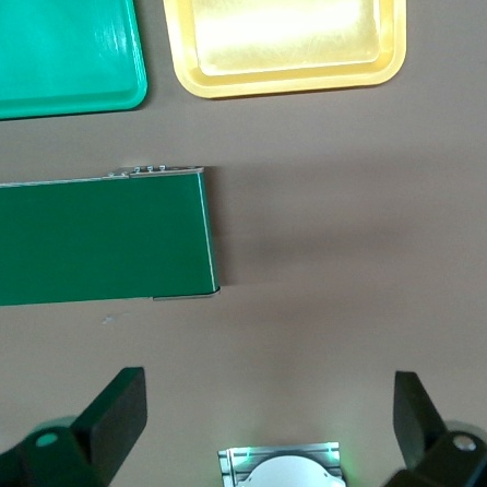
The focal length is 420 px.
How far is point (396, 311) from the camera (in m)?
0.611
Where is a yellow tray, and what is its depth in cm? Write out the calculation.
Location: (283, 28)
Edge pixels: (168, 30), (405, 30)
Span in the image = 405 - 168 = 237 px
Actual span ≈ 26.6 cm
Distance from the camera = focal length × actual span / span in the image = 420 × 26.6 / 237 = 47.1 cm
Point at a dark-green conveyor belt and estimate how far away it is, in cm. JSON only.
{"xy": [75, 241], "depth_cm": 49.9}
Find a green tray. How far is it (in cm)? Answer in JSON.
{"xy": [43, 39], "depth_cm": 49.2}
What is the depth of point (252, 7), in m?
0.483
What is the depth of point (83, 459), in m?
0.101
